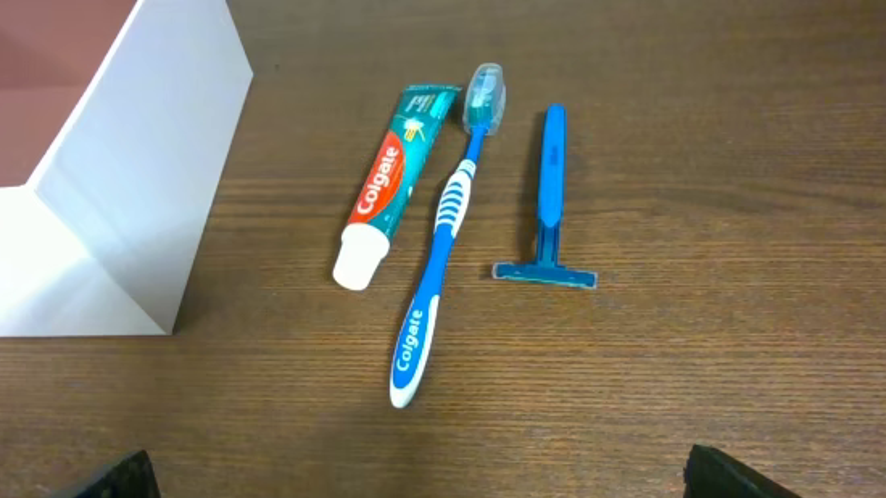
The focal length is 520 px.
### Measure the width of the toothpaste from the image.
I'd estimate 2.2 centimetres.

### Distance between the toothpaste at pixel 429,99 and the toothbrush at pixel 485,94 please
roughly 3.3 centimetres

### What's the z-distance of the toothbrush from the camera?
Estimated at 27.0 centimetres.

